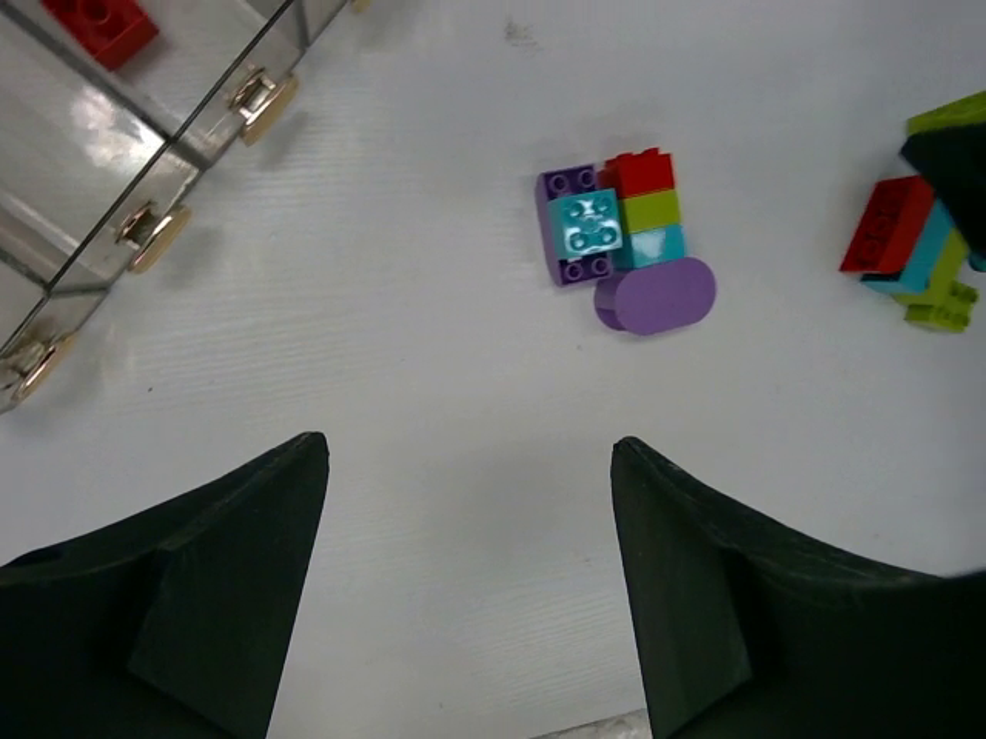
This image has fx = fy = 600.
Ignoring sideways offset, the containers located at column 137, row 147 are ahead of the fingertips along the gripper's axis by 19.2 centimetres.
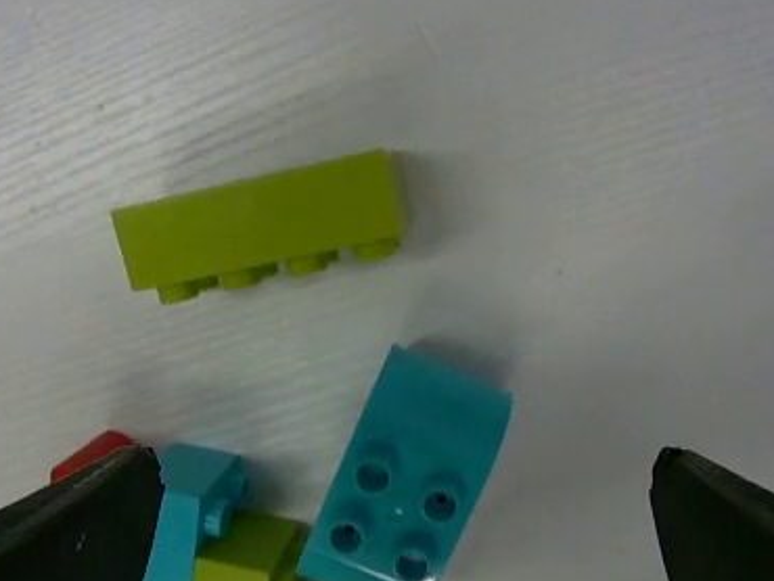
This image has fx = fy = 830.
Ignoring sideways offset, the cyan brick located at column 408, row 481 is ahead of the fingertips along the gripper's axis by 1.7 centimetres.
